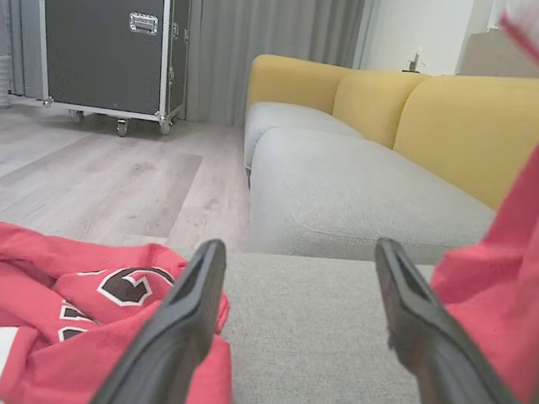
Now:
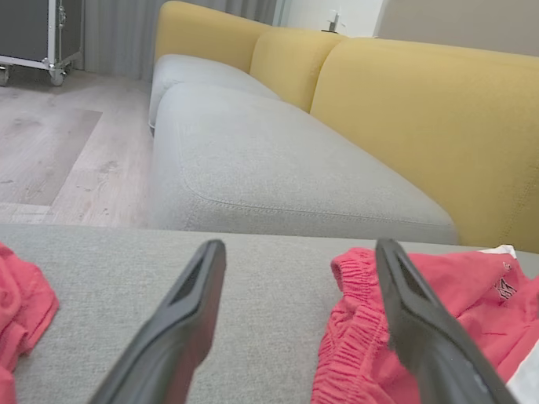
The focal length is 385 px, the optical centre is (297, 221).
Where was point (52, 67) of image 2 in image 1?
[163, 118]
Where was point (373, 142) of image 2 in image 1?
[459, 175]
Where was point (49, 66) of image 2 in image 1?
[160, 118]
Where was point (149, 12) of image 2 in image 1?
[241, 64]
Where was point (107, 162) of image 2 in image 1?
[209, 200]
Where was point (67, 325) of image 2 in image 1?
[237, 319]
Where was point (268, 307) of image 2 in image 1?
[382, 316]
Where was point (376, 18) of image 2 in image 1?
[457, 55]
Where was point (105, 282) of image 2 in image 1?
[255, 291]
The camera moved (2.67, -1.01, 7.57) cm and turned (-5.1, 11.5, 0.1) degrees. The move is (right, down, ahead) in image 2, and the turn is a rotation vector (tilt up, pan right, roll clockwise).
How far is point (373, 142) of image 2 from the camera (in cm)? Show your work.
Match in image 1: (459, 175)
Lens distortion: small
Without the rotation = (459, 175) rotated by (5.1, -11.5, -0.1) degrees = (376, 143)
Disparity in x = 376 − 373 = 3 px, too small to triangulate
Estimated depth ≈ 115.5 cm
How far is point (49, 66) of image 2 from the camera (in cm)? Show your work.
Match in image 1: (160, 118)
Lens distortion: too large to triangulate
Estimated depth ≈ 204.4 cm
